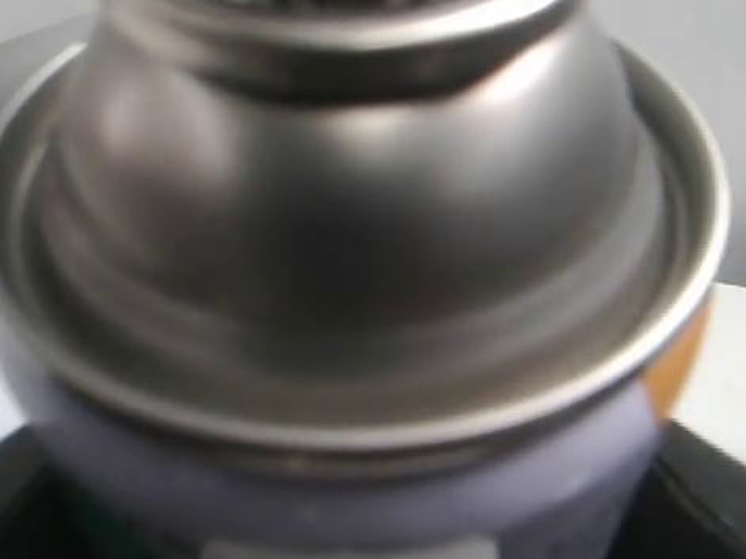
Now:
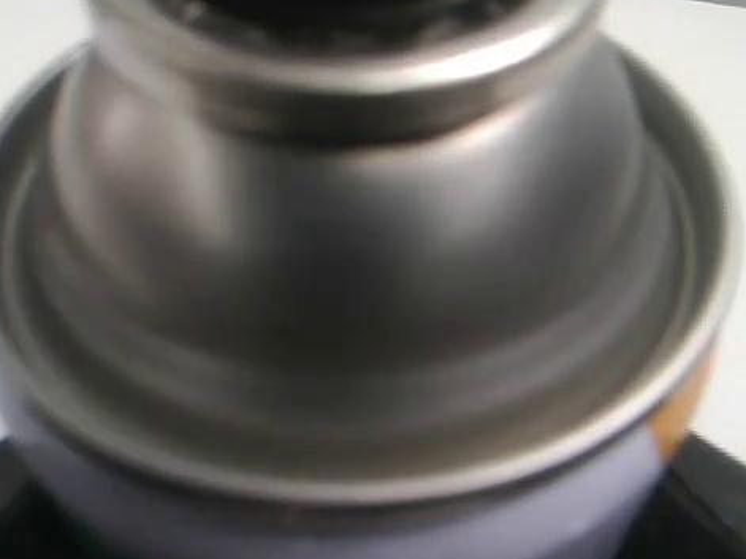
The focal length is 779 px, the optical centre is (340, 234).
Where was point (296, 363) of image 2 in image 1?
moved
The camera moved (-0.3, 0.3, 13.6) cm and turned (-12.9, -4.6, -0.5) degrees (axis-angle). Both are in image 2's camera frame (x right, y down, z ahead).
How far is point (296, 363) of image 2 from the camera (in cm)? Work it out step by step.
Same point in image 1: it moved, so can't triangulate
Depth ≈ 10.0 cm
